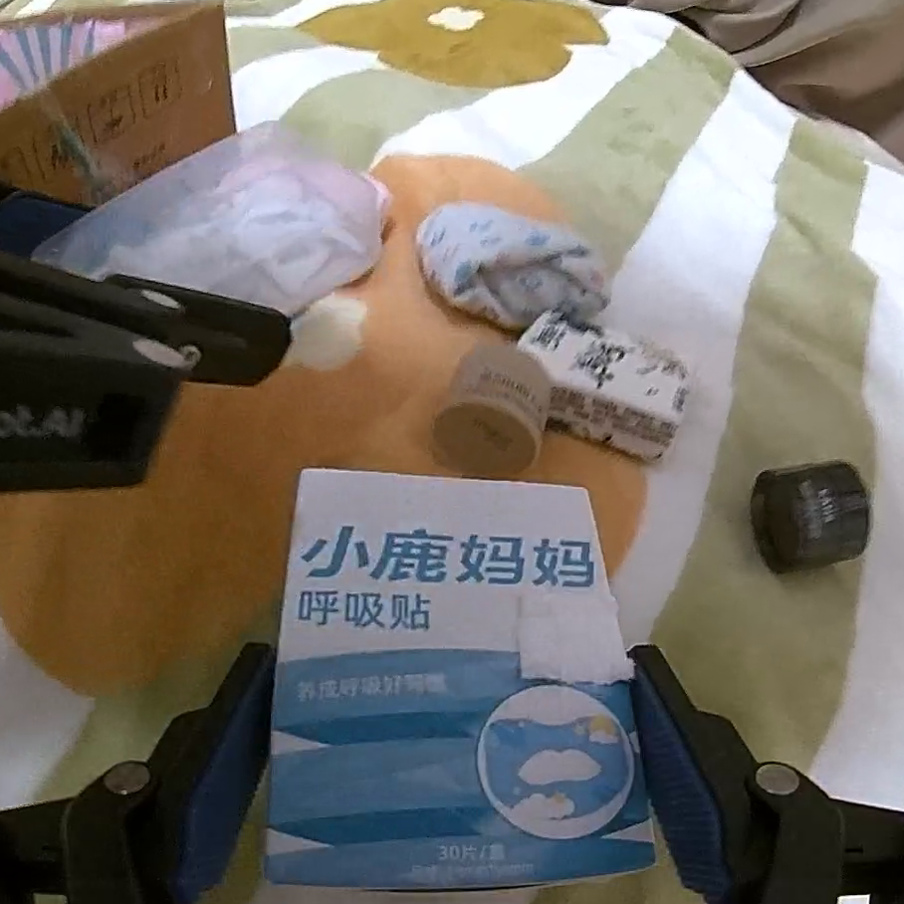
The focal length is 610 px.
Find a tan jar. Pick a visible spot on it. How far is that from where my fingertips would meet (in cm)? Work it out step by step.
Where the fingertips would meet: at (450, 668), depth ≈ 12.9 cm
Tan jar: at (492, 418), depth ≈ 17.1 cm
Forward = object depth − fingertip depth = 17.1 − 12.9 = 4.2 cm
Right of the fingertips ≈ 1.2 cm
Down from the fingertips ≈ -5.9 cm
Total distance = √(forward² + right² + down²) = √(4.2² + 1.2² + (-5.9)²) = 7.3 cm
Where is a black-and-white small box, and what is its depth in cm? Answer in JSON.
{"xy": [606, 388], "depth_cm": 18.7}
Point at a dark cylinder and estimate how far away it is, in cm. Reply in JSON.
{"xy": [810, 528], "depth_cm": 16.4}
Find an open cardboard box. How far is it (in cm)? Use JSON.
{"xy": [99, 100], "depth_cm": 16.8}
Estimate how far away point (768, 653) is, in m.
0.165
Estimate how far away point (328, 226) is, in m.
0.134
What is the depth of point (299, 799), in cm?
8.7
